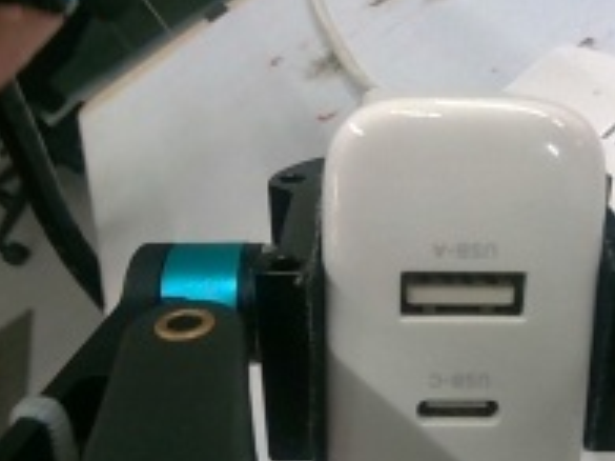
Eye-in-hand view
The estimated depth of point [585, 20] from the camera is 12.3 inches.
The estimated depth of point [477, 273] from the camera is 3.4 inches.
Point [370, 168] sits 3.4 inches from the camera.
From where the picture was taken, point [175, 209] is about 15.1 inches away.
